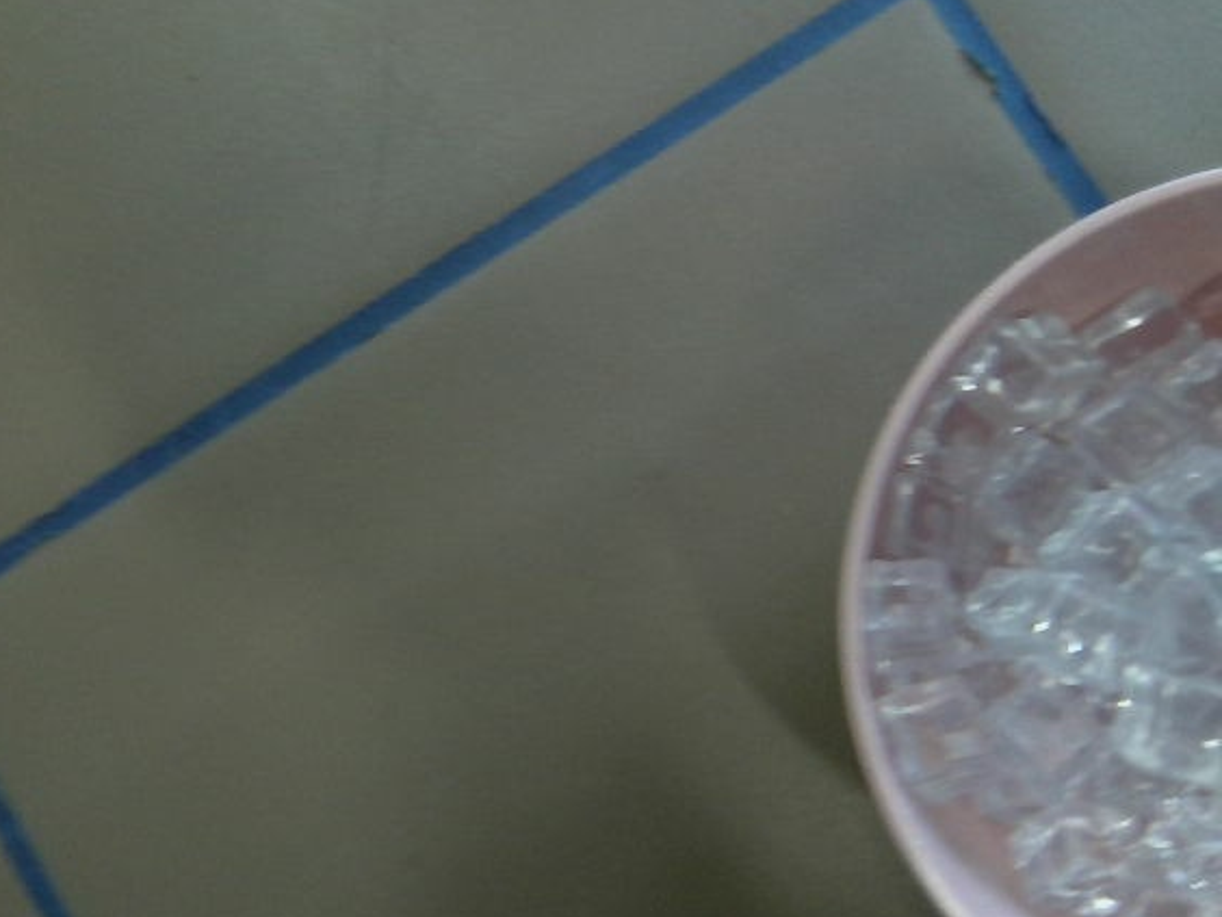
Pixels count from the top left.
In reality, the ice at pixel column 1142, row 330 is 2cm wide.
